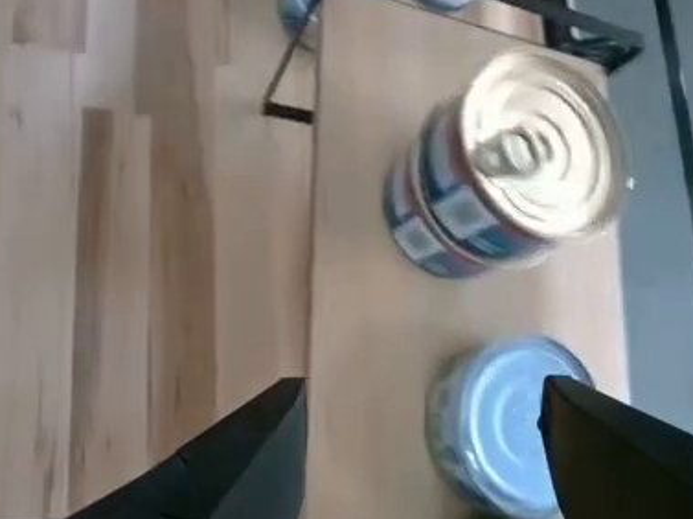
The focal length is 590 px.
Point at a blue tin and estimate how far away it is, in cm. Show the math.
Location: (421, 240)
Opposite edges: (392, 168), (453, 277)
Size in pixels = sqrt((453 - 392)**2 + (277 - 168)**2) = 125 px
Real size ~ 6.3 cm
Depth = focal length * real size / size in pixels = 590 * 6.3 / 125 = 29.7 cm
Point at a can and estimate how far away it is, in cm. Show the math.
Location: (486, 446)
Opposite edges: (478, 508), (524, 337)
Size in pixels = sqrt((524 - 478)**2 + (508 - 337)**2) = 177 px
Real size ~ 8.6 cm
Depth = focal length * real size / size in pixels = 590 * 8.6 / 177 = 28.7 cm
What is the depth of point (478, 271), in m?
0.29
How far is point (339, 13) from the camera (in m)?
0.31
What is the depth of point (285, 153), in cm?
45.5
